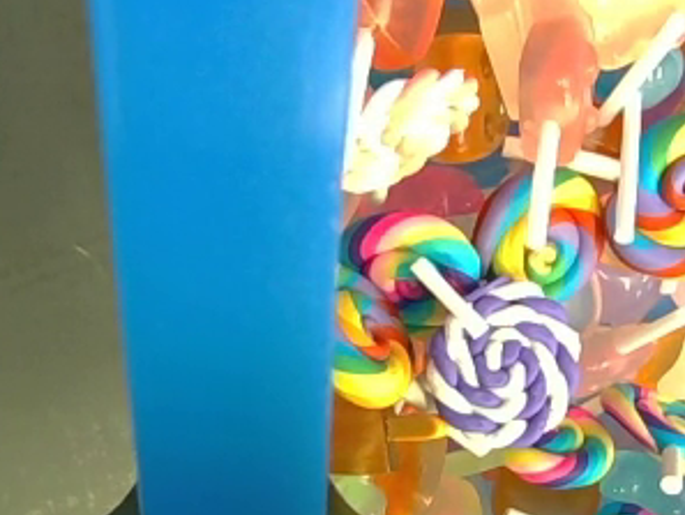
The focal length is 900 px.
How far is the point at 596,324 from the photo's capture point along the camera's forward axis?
0.544ft

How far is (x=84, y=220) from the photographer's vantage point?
231mm

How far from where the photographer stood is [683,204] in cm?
15.6

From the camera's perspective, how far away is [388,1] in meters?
0.149

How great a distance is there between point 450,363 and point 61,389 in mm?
127

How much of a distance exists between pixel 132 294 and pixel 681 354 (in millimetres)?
146

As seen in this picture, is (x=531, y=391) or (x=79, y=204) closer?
(x=531, y=391)

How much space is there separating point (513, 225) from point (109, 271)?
12.2 centimetres

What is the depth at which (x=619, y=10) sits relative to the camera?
15.3cm

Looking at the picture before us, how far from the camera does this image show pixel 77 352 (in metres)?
0.233

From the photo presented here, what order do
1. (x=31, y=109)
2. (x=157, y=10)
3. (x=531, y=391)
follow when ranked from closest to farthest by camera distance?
(x=157, y=10), (x=531, y=391), (x=31, y=109)

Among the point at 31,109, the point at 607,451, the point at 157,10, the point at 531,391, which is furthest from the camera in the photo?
the point at 31,109

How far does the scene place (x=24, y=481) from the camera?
0.229m

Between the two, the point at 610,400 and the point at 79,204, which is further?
the point at 79,204

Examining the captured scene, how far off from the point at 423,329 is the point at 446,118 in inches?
1.35

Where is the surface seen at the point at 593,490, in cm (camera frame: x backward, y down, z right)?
(-17.4, 4.4, 4.7)

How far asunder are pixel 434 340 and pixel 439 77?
0.043 meters

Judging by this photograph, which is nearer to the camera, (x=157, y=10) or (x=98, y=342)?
(x=157, y=10)

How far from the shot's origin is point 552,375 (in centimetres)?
14.6

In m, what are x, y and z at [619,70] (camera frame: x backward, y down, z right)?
(-0.154, -0.030, 0.044)

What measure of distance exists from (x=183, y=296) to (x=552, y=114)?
0.110m

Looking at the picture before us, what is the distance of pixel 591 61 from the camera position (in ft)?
0.500

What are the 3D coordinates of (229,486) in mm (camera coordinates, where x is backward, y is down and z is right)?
(-58, 15, -7)
